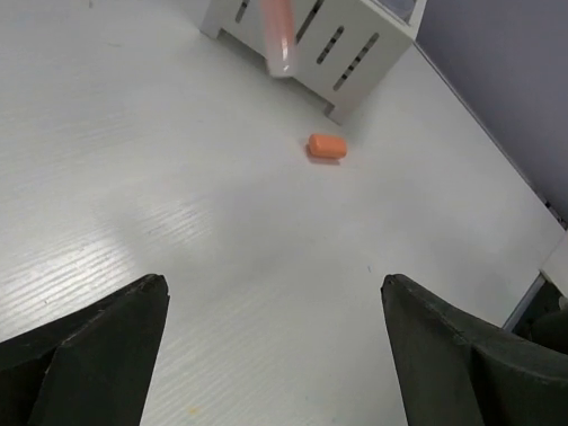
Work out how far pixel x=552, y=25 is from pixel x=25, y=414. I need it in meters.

0.745

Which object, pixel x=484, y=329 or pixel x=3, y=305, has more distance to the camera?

pixel x=3, y=305

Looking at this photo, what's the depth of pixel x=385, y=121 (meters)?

0.562

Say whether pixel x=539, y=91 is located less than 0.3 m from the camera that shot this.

no

